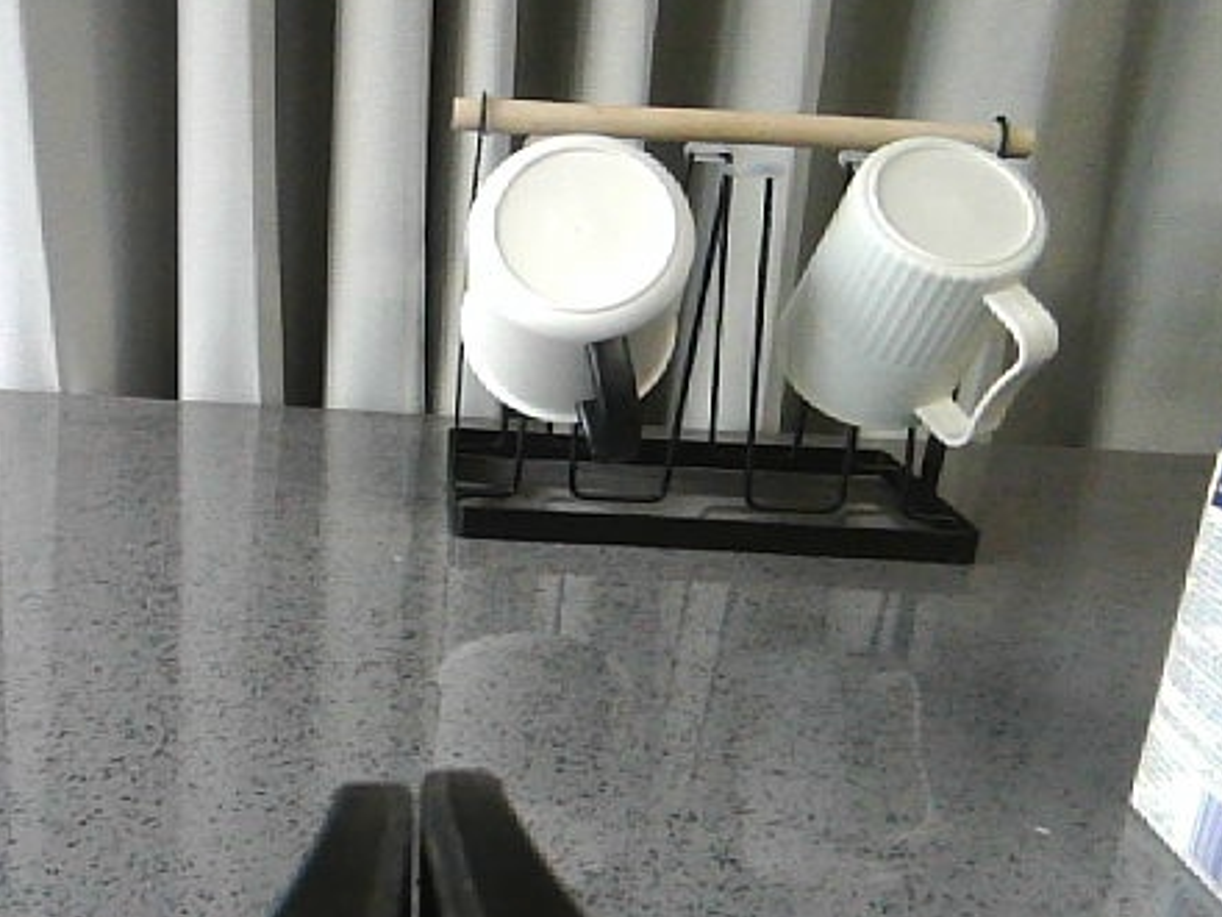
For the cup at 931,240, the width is 9.6 cm.
